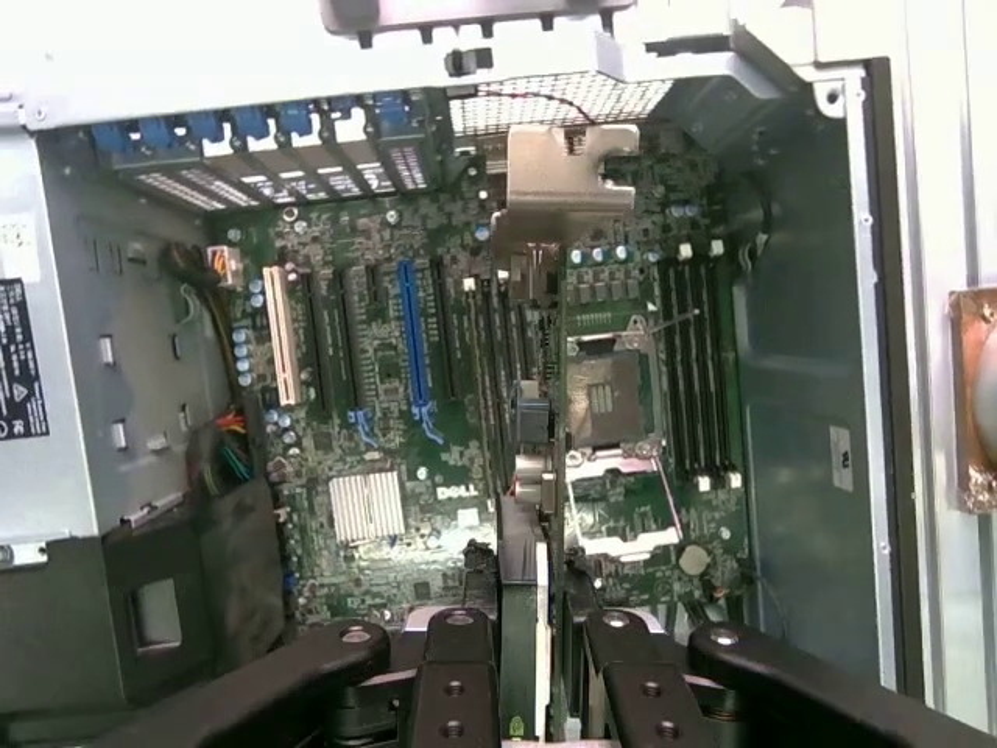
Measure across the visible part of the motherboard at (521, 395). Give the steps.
Actual size ≈ 30.8 cm
Opposite edges: (266, 444), (734, 355)
Apparent size = sqrt((734 - 266)^2 + (444 - 355)^2) = 476 px
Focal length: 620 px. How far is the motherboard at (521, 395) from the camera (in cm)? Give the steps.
Distance from the camera = focal length * actual size / apparent size = 620 * 30.8 / 476 = 40.1 cm
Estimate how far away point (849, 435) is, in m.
0.272
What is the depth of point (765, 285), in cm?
35.3
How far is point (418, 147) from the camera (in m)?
0.293
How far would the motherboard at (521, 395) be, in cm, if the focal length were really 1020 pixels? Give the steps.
Distance from the camera = focal length * actual size / apparent size = 1020 * 30.8 / 476 = 66.0 cm
